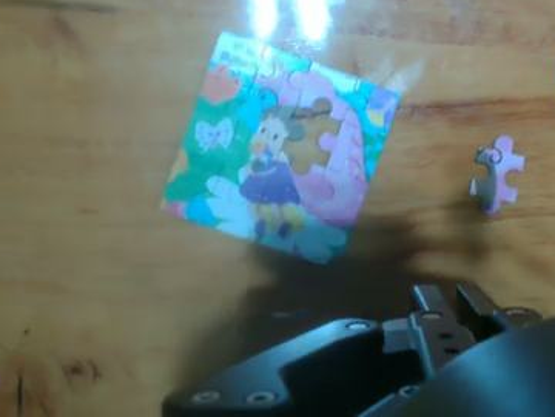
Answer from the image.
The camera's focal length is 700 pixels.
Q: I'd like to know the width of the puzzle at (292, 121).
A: I'd put it at 5in.
